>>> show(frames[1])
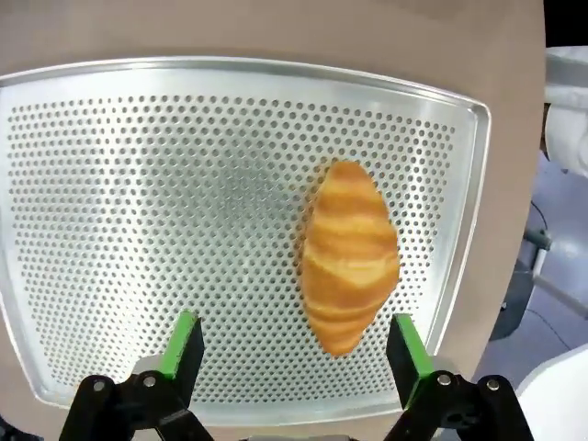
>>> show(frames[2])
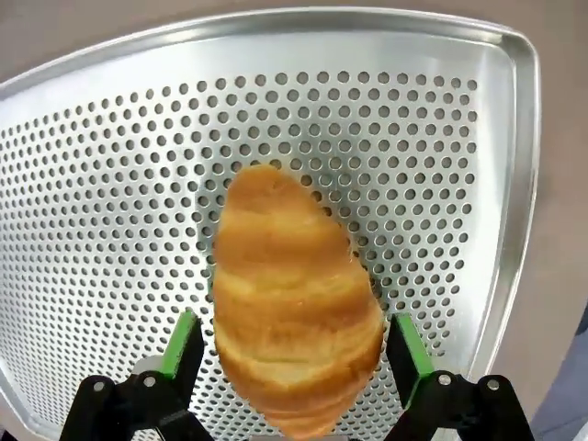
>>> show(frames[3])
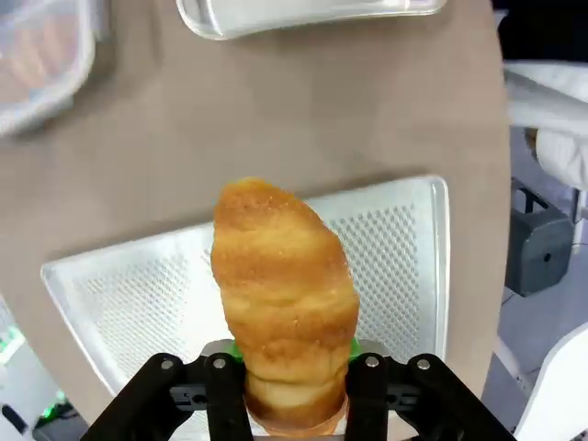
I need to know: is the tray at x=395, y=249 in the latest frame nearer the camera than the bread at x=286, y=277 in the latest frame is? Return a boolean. false
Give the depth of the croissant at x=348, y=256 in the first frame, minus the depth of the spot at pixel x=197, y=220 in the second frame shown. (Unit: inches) 2.1 inches
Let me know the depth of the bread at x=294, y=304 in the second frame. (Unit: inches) 4.3 inches
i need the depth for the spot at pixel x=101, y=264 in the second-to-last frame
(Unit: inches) 6.1 inches
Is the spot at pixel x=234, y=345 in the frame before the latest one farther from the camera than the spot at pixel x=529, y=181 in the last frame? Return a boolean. false
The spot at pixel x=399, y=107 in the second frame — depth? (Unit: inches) 5.0 inches
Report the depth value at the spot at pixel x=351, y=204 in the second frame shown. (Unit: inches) 5.5 inches
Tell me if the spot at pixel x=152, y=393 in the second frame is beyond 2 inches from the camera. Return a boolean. true
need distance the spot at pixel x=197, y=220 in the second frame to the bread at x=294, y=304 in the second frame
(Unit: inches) 2.6 inches
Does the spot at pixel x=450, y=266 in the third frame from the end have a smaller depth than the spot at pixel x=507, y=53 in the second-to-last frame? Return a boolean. false
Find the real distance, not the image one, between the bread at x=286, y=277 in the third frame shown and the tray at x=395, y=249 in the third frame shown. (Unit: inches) 8.9 inches
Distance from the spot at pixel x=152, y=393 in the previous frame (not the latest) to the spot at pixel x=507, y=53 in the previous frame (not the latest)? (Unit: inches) 7.5 inches
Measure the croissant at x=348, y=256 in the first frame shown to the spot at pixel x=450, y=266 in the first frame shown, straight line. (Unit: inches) 4.9 inches
